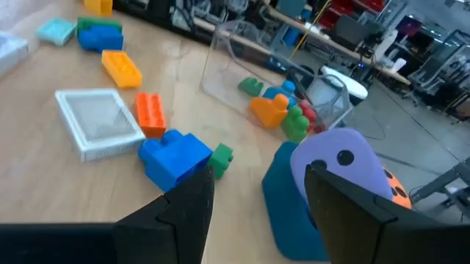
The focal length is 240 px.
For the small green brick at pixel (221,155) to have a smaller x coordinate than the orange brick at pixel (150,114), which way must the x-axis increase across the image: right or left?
left

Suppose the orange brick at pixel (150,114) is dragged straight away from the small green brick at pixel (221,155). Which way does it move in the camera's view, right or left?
left

